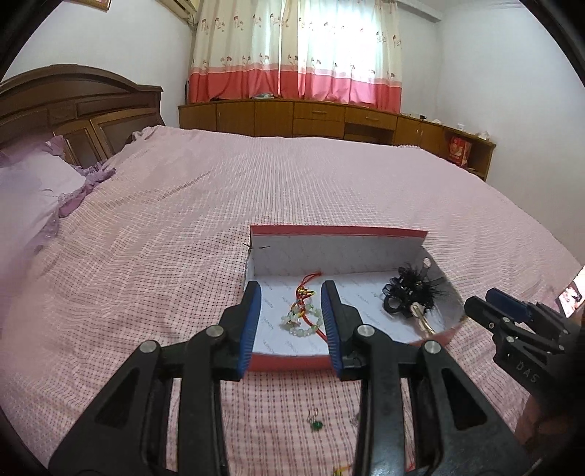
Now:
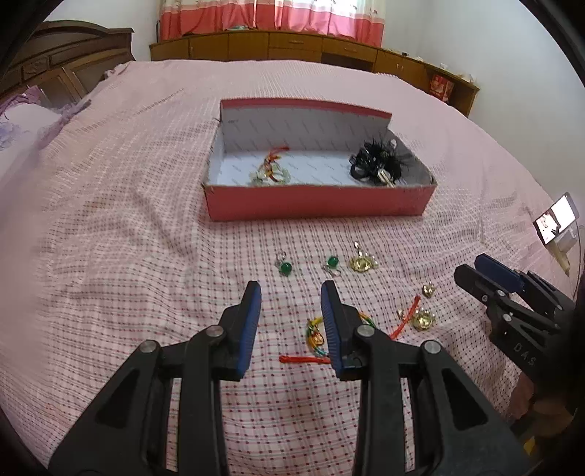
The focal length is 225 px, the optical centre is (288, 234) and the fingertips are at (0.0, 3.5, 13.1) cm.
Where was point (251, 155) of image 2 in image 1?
[282, 283]
